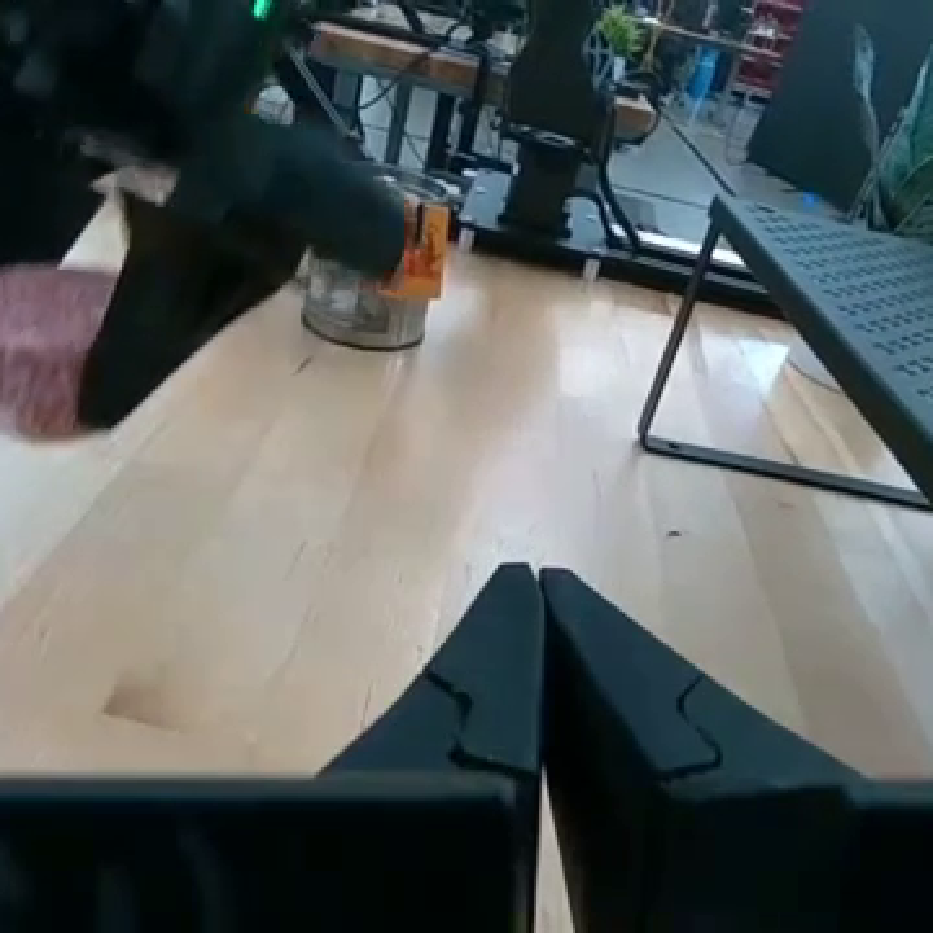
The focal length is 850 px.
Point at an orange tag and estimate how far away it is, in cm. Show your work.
Location: (418, 283)
Edge pixels: (410, 297), (424, 204)
Apparent span = sqrt((424 - 410)^2 + (297 - 204)^2) = 94 px
Physical span: about 5.0 cm
Distance from the camera = focal length * physical span / apparent span = 850 * 5.0 / 94 = 45.2 cm
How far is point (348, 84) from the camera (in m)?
1.775
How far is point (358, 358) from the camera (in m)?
0.483
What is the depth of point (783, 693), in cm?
31.7
